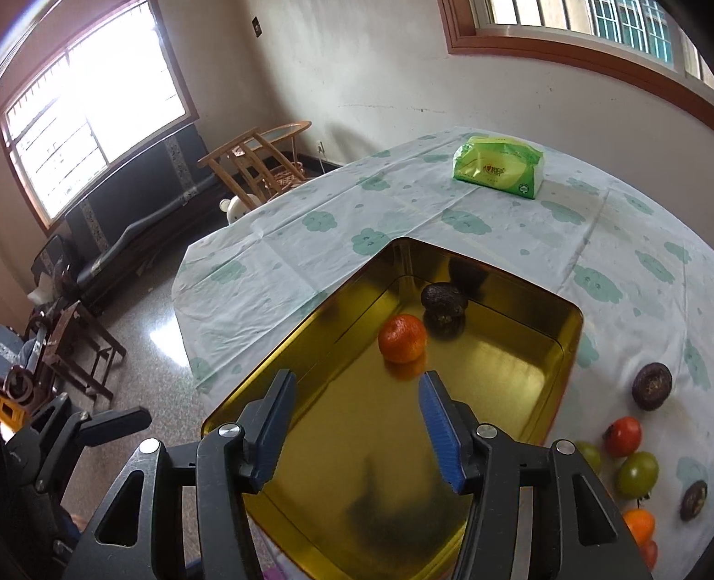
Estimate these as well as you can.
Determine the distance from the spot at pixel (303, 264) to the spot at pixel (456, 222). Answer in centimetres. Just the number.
19.6
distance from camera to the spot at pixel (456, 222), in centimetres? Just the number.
33.0
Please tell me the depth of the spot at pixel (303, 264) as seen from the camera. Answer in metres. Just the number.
0.337
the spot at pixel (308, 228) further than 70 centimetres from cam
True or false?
False
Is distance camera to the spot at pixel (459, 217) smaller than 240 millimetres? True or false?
False
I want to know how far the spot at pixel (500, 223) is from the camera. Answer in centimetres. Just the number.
31.4
